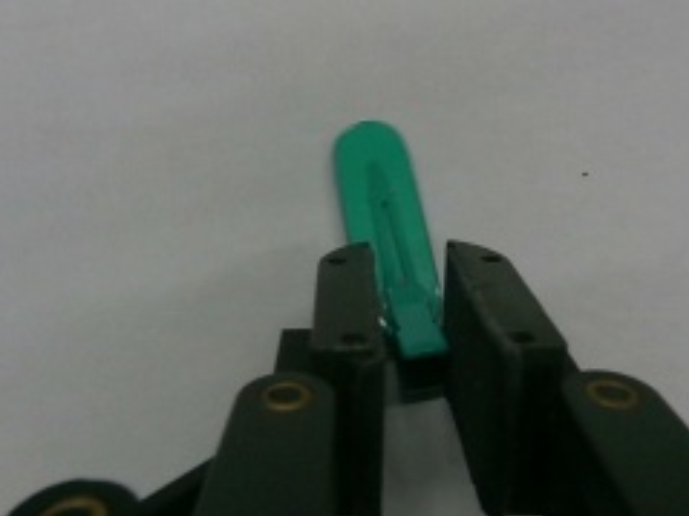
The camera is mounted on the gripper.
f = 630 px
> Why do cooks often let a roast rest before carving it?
Resting helps the meat hold on to more of its juices when it is cut.
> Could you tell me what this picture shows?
A black two-fingered gripper is positioned around a green, rounded clip-like object on a plain whitish surface.
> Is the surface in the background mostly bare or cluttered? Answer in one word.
Bare
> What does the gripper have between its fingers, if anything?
A green clip-like object
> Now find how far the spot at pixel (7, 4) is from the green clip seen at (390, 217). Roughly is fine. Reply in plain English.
I'd say 11 centimeters.
